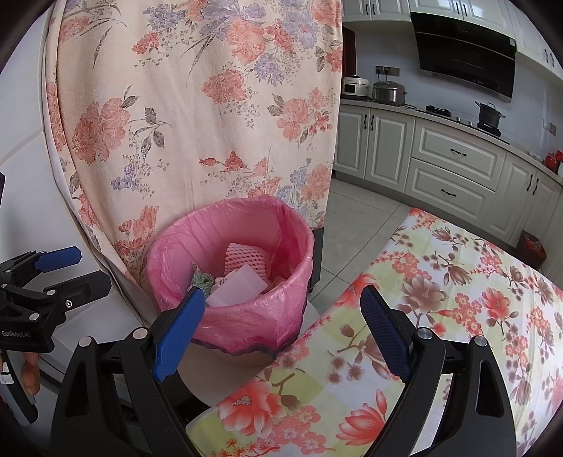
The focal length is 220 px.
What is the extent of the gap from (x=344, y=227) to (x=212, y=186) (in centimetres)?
115.6

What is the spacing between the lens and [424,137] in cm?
121.0

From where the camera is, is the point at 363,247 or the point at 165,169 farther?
the point at 363,247

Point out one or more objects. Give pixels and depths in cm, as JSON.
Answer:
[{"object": "floral cloth", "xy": [457, 316], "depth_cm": 22.6}]

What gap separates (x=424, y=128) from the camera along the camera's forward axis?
1.18m

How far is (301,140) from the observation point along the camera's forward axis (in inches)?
20.60

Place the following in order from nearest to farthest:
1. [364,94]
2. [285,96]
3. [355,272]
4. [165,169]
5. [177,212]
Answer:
1. [165,169]
2. [177,212]
3. [285,96]
4. [355,272]
5. [364,94]

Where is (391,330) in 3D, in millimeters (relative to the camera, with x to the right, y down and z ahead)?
(42, 38, 70)

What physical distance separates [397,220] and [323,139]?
1.14m

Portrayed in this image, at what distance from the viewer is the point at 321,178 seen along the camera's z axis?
25.38 inches

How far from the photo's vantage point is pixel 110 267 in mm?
291

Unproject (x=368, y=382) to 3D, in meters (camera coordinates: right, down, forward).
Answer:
(0.096, 0.169, 0.187)

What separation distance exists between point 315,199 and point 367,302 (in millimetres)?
587

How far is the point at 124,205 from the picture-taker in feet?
0.86

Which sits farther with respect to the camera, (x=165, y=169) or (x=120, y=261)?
(x=165, y=169)

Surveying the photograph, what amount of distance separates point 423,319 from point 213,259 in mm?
383

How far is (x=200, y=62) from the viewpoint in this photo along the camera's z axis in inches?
10.70

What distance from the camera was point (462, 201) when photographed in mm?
1183
